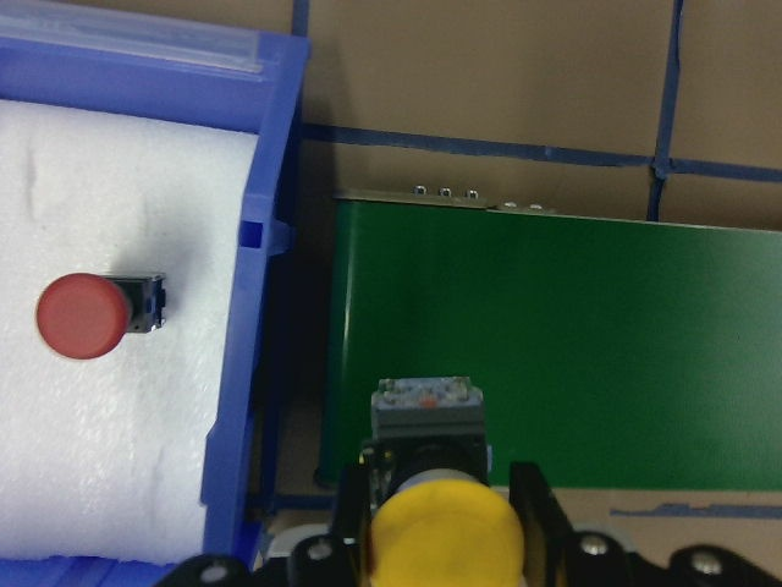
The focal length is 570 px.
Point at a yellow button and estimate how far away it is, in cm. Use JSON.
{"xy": [446, 532], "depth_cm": 12.5}
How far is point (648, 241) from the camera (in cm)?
30.8
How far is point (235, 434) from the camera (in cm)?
23.0
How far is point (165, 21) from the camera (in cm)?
29.8
